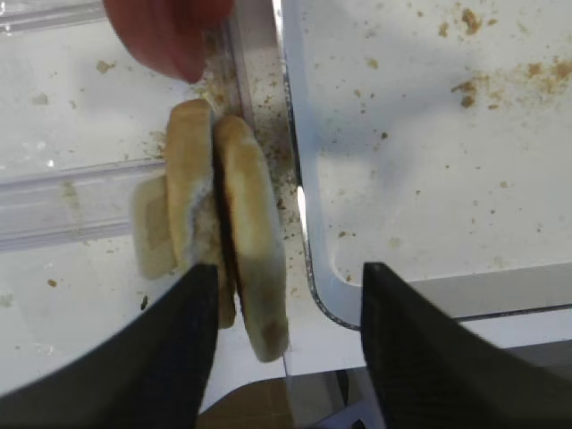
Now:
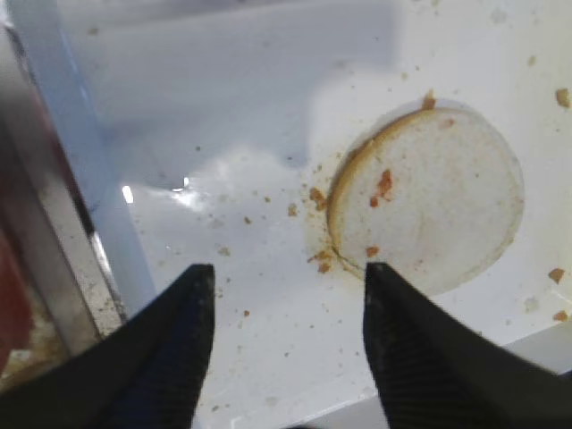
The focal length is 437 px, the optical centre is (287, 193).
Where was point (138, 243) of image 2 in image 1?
[301, 41]
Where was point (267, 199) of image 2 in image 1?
[421, 13]
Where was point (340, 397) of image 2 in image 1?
[469, 263]
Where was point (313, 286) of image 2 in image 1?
[455, 121]
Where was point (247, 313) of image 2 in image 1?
[386, 137]
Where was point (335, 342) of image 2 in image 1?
[471, 194]
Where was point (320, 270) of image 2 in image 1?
[464, 103]
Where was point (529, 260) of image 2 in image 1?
out of view
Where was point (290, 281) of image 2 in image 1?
[432, 110]
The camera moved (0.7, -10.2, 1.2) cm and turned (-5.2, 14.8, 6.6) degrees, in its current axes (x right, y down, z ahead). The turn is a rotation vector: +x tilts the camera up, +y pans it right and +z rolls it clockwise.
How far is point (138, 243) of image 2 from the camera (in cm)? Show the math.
Same point in image 1: (301, 41)
Lens distortion: small
Corrected for the turn = (301, 41) rotated by (5.2, -14.8, -6.6) degrees = (163, -5)
Disparity in y = -5 − 243 = -248 px
Pixels from centre = -5 − 193 = -198 px
Depth = (focal length × move down − pixels from centre × move ahead) / disparity = (437 × (-10.2) − (-198) × 1.2) / (-248) = (-4457.4 − (-237.6)) / (-248) = -4219.8 / (-248) = 17.0 cm
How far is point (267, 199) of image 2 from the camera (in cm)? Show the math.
Same point in image 1: (421, 13)
Lens distortion: small
Corrected for the turn = (421, 13) rotated by (5.2, -14.8, -6.6) degrees = (284, -35)
Disparity in y = -35 − 199 = -234 px
Pixels from centre = -35 − 193 = -228 px
Depth = (focal length × move down − pixels from centre × move ahead) / disparity = (437 × (-10.2) − (-228) × 1.2) / (-234) = (-4457.4 − (-273.6)) / (-234) = -4183.8 / (-234) = 17.9 cm
